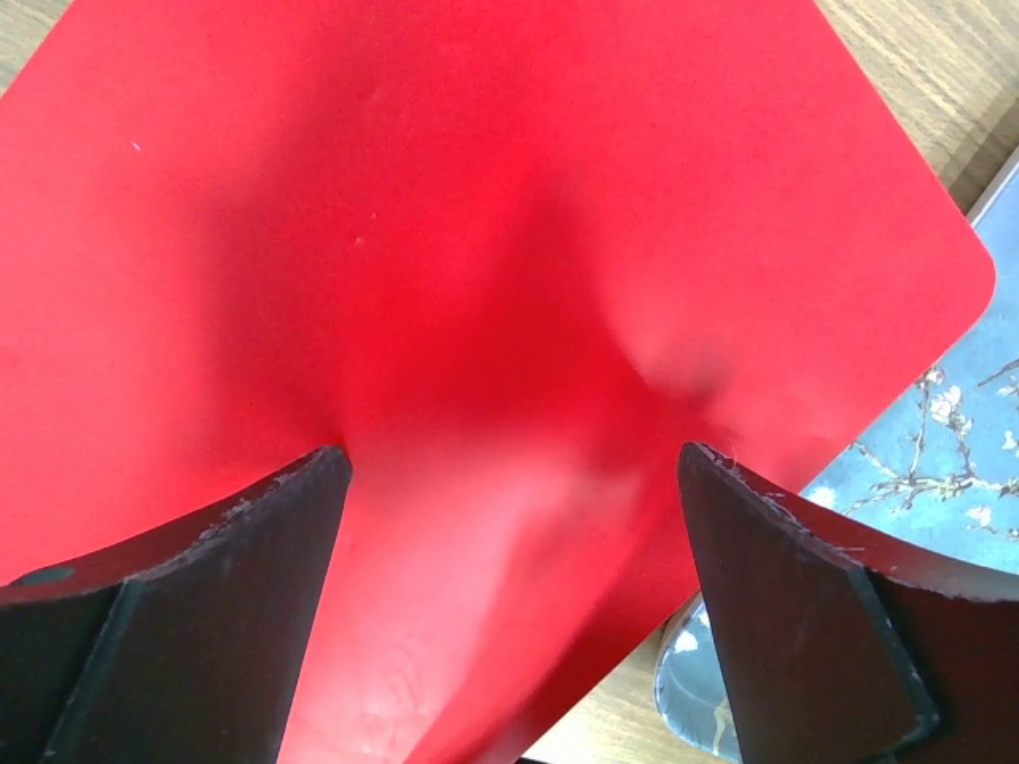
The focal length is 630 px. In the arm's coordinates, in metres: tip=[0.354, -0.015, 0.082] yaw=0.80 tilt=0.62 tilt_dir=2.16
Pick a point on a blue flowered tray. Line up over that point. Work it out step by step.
Blue flowered tray: pixel (929, 476)
Spot straight below the gripper: (501, 441)
Offset right in the image ≈ 0.185 m
Offset up in the image ≈ -0.052 m
Image right, in the arm's axes = (cos(yaw), sin(yaw)) = (cos(0.80), sin(0.80)) = (0.697, 0.717)
Image up, in the arm's axes = (-sin(yaw), cos(yaw)) = (-0.717, 0.697)
Move = offset right · image right + offset up · image up = 0.185 · (0.697, 0.717) + (-0.052) · (-0.717, 0.697) = (0.166, 0.096) m
Target = tip + move = (0.354, -0.015) + (0.166, 0.096) = (0.520, 0.081) m
Length of the move = √(0.166² + 0.096²) = 0.192 m
Lined up to begin with (within 0.02 m)? 0.192 ≥ 0.02, so no
